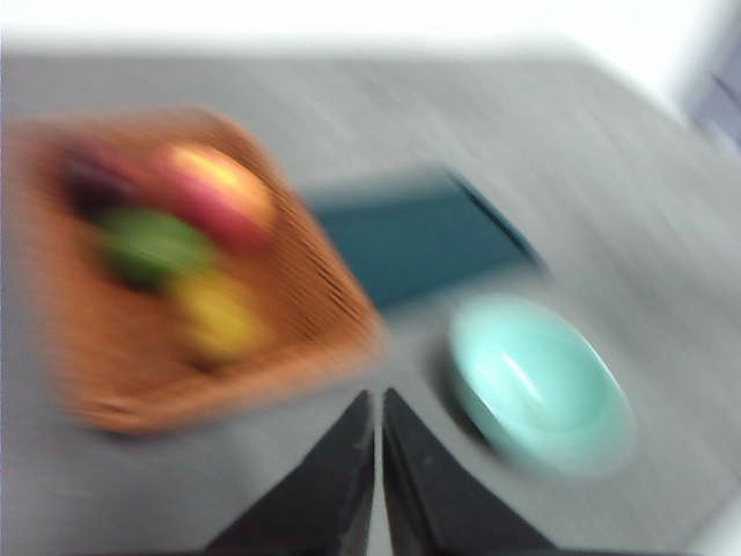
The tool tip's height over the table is 23.7 centimetres.
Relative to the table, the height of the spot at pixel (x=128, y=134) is 6.3 centimetres.
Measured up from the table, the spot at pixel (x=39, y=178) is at 5.6 centimetres.
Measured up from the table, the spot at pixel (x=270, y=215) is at 4.4 centimetres.
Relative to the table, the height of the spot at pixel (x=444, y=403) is 0.0 centimetres.
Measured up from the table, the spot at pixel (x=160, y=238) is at 6.1 centimetres.
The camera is 34.1 centimetres above the table.
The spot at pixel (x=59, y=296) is 6.1 centimetres above the table.
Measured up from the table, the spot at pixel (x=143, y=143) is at 5.4 centimetres.
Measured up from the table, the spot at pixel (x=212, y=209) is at 6.6 centimetres.
